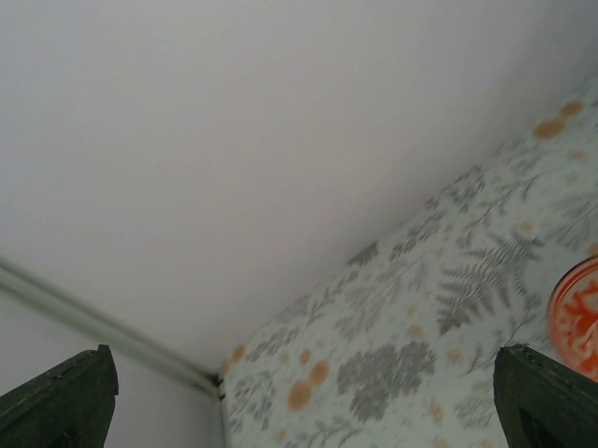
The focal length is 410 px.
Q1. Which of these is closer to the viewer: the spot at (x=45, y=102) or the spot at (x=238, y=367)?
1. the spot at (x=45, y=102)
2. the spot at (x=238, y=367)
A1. 1

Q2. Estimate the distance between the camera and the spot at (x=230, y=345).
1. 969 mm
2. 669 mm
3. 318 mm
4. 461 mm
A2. 2

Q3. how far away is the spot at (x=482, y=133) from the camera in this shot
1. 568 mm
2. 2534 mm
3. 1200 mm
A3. 1

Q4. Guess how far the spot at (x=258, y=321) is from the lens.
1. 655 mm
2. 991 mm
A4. 1

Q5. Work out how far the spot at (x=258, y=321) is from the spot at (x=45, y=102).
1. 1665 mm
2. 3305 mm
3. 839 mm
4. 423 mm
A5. 4

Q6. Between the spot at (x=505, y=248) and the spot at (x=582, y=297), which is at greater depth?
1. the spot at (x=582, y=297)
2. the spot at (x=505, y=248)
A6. 2

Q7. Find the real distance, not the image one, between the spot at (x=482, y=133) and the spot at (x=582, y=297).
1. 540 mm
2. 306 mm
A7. 2

